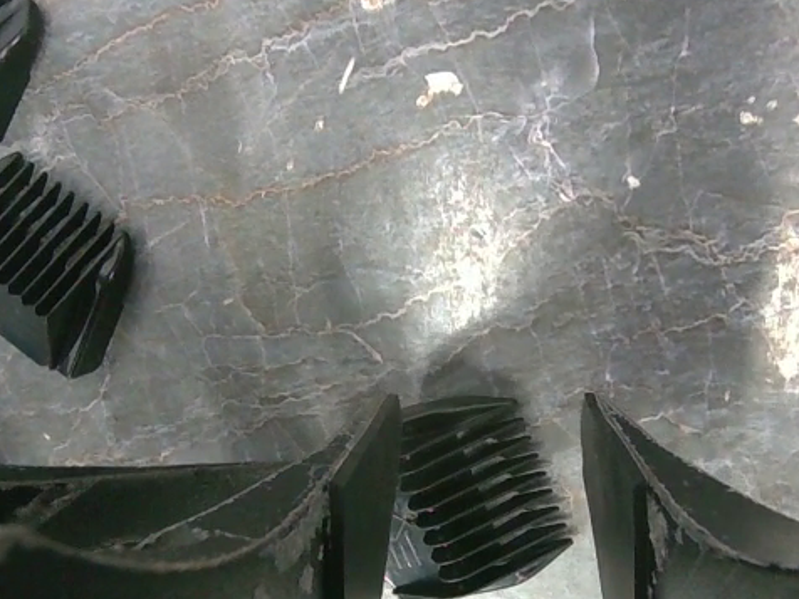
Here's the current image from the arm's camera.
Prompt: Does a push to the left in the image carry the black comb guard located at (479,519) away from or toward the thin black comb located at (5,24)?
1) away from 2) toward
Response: 2) toward

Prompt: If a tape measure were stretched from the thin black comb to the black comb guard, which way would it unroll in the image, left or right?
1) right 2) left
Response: 1) right

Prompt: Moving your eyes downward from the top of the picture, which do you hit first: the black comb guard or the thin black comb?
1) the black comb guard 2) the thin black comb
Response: 2) the thin black comb

